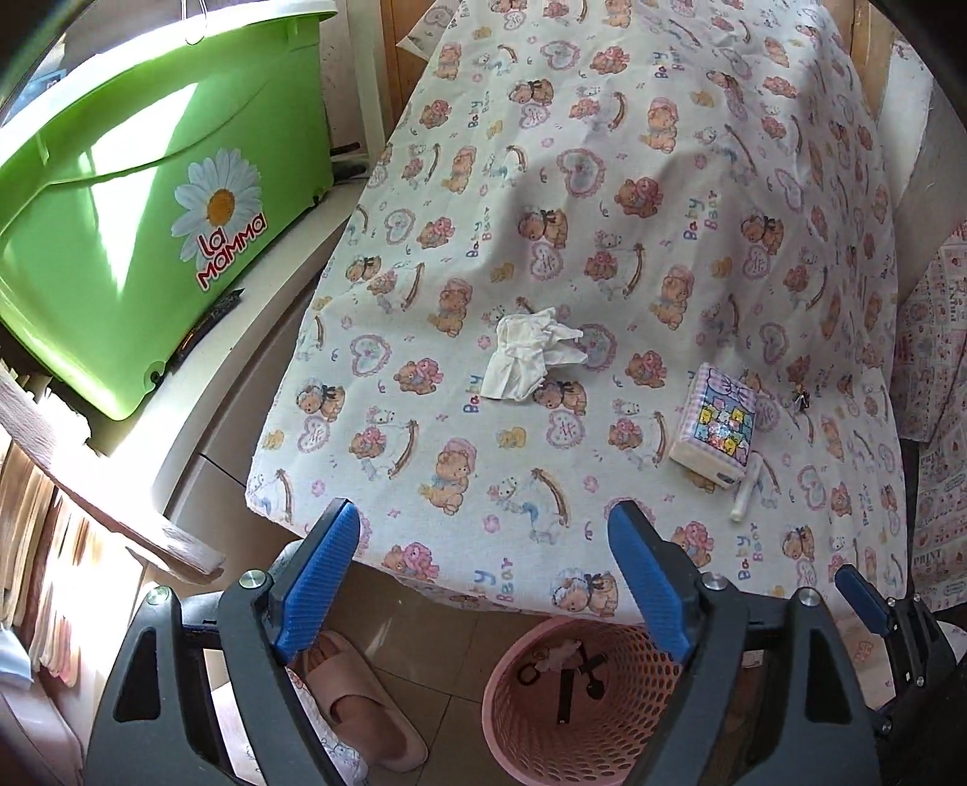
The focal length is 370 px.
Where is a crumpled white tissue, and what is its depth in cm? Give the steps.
Pixel: (527, 363)
Edges: (483, 376), (566, 326)
Apparent span = sqrt((566 - 483)^2 + (376 - 326)^2) = 97 px
Physical span: about 6.6 cm
Distance from the camera = focal length * physical span / apparent span = 370 * 6.6 / 97 = 25.2 cm
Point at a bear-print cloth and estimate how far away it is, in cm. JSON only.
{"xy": [605, 200], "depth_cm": 21.5}
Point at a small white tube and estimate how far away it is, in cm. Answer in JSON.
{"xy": [745, 497], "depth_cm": 19.5}
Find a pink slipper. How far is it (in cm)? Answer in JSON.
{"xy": [346, 679], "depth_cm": 41.4}
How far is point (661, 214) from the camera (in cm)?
21.2
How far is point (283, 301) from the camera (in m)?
0.31
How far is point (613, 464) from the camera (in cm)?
22.2
